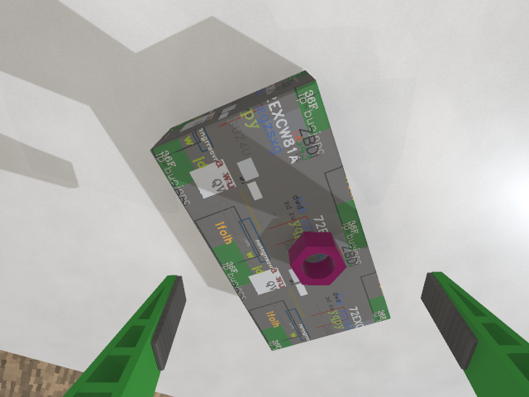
Quick check: fingertips to the nut at column 319, row 269, along the approach axis, how far? 12 mm
Sideways, where's the spot at pixel column 458, row 159 compared to the fingertips? right by 74 mm
If the gripper moves 30 mm in the direction it points, is it still short of the box at column 267, row 201, or not? no
From the wrist camera view, how far is the spot at pixel column 436, row 59 from the fingertips? 104 mm
